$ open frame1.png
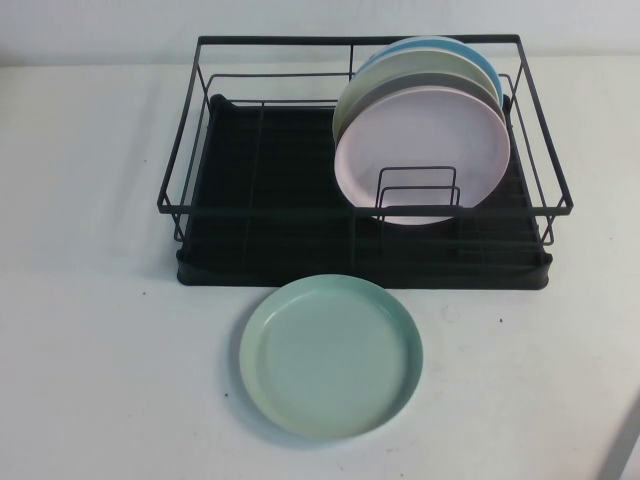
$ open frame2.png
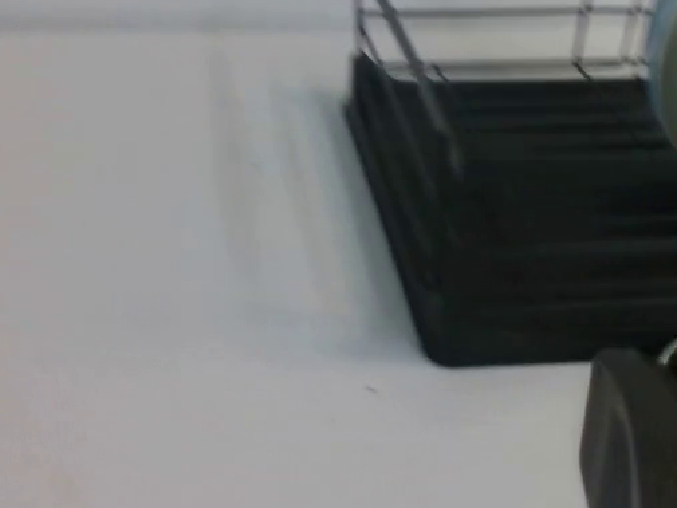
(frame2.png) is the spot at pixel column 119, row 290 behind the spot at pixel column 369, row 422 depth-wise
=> yep
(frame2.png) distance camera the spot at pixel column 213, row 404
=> approximately 432 mm
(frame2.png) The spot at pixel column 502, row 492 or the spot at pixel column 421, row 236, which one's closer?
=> the spot at pixel column 502, row 492
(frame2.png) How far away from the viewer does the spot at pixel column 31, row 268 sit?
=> approximately 509 mm
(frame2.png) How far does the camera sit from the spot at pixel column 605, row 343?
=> approximately 457 mm
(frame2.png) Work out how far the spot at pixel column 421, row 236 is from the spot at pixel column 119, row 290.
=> approximately 184 mm
